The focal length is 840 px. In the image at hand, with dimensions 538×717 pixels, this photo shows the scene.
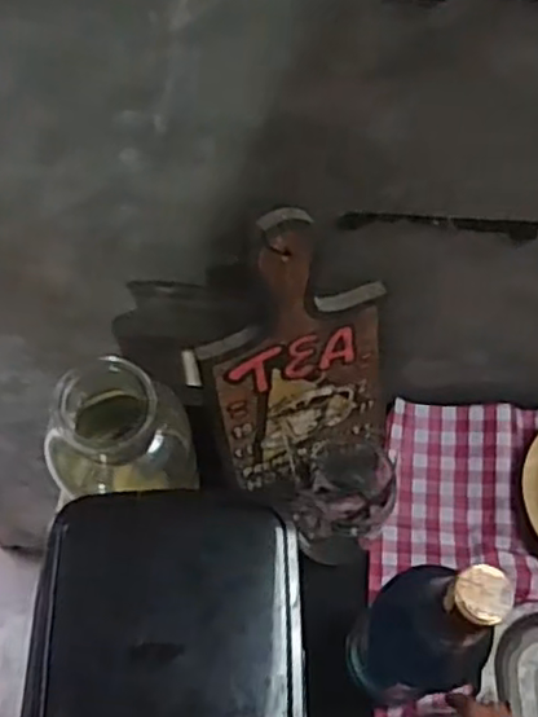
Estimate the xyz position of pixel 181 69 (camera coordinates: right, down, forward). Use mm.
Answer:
(-42, -142, 420)

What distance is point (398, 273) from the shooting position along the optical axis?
0.59 m

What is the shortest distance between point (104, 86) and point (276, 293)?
0.559ft

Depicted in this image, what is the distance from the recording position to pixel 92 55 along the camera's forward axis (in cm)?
42.0

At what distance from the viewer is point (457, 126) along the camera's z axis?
44.7cm

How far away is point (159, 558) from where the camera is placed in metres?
0.45

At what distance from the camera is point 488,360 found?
710 millimetres

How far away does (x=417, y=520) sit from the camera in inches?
28.21

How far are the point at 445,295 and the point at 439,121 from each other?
0.20 metres

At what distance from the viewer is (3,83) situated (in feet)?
1.44

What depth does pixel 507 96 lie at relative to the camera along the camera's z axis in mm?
429

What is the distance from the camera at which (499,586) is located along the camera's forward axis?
0.40 m

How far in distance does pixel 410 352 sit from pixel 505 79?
0.31 m

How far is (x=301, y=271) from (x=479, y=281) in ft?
0.47

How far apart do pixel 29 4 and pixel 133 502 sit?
0.25 m

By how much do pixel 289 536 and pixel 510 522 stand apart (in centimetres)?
31.9

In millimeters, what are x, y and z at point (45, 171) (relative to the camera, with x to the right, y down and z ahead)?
(-132, -111, 510)

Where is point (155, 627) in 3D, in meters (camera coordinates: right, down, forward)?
(-0.058, 0.140, 0.433)
